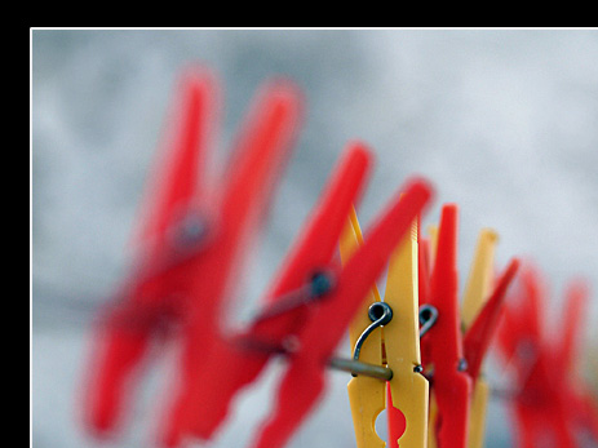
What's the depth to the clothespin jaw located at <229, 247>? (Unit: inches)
Along the camera's viewing axis, the clothespin jaw located at <229, 247> is 9.2in out.
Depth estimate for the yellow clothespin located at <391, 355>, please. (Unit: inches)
The yellow clothespin located at <391, 355> lies at roughly 12.5in from the camera.
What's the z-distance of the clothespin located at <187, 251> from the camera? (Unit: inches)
In this image, the depth of the clothespin located at <187, 251> is roughly 9.1in.
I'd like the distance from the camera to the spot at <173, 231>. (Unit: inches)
In this image, the depth of the spot at <173, 231> is roughly 9.1in.
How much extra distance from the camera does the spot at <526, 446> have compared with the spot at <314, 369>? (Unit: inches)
Along the optical axis, the spot at <526, 446> is offset behind the spot at <314, 369> by 9.3in.
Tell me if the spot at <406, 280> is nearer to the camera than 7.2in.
no
